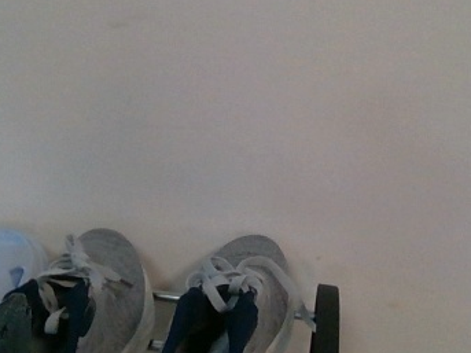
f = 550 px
Q: The sneaker at <92, 309> sideways from the fingers: how far, in centimeters? Format: JSON Use signs: + is right.
A: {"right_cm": -9.4}
Q: Question for the scene: gripper goes 33 centimeters ahead in its facing direction — is the sneaker at <92, 309> still beyond it? Format: JSON
A: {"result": false}
